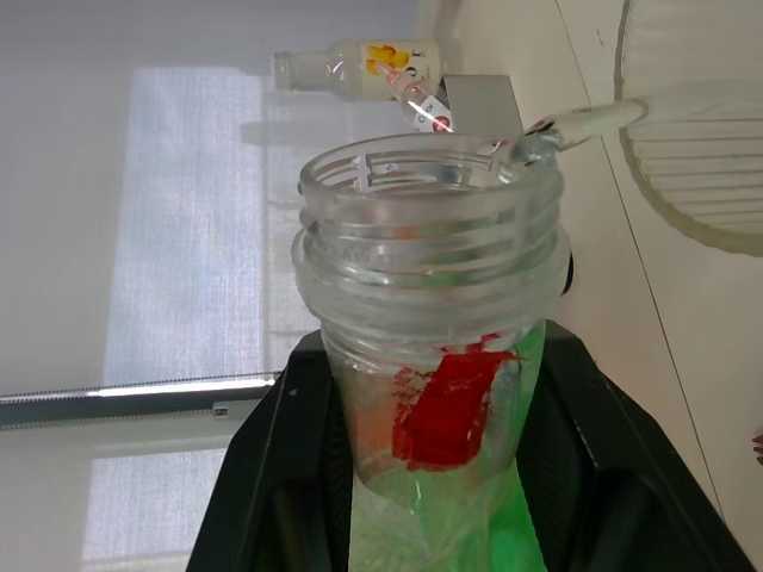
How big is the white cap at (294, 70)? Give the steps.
Physical size: about 5.8 cm
Opposite edges: (273, 70), (328, 70)
Apparent size = 328 - 273 = 55 px
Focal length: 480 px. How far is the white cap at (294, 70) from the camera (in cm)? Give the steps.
Depth = focal length * physical size / apparent size = 480 * 5.8 / 55 = 50.6 cm
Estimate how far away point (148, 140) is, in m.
0.750
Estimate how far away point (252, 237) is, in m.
0.740
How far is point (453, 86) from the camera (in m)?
0.403
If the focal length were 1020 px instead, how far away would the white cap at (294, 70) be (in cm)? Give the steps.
Depth = focal length * physical size / apparent size = 1020 * 5.8 / 55 = 107.6 cm
